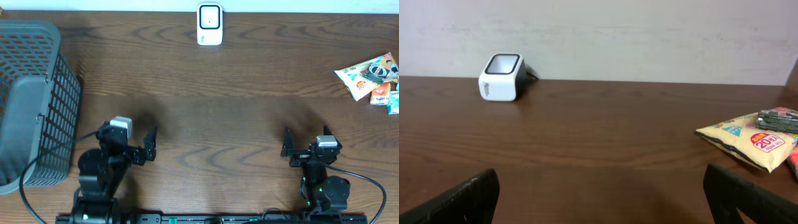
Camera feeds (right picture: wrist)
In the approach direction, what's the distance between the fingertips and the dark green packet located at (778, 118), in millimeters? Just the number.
217
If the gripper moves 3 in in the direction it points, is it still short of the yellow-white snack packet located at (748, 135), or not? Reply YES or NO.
YES
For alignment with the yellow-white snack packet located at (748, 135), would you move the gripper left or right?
right
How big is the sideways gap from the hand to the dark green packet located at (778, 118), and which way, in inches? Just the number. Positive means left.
-11.4
